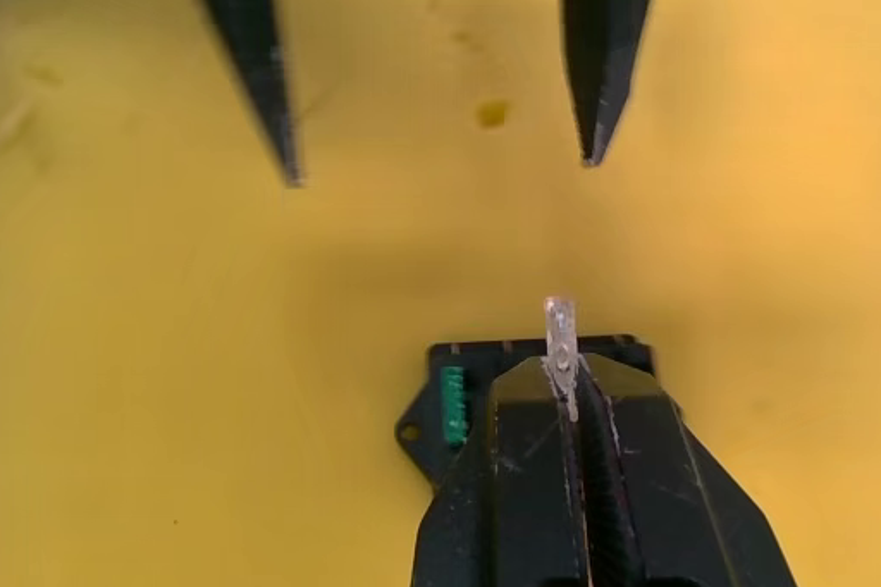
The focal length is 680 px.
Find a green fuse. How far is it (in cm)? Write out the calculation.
Location: (453, 377)
Edge pixels: (451, 367), (456, 446)
Size in pixels = sqrt((456 - 451)^2 + (446 - 367)^2) = 79 px
Actual size ≈ 2.2 cm
Distance from the camera = focal length * actual size / size in pixels = 680 * 2.2 / 79 = 18.9 cm
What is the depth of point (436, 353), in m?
0.199
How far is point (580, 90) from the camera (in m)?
0.168
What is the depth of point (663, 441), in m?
0.071
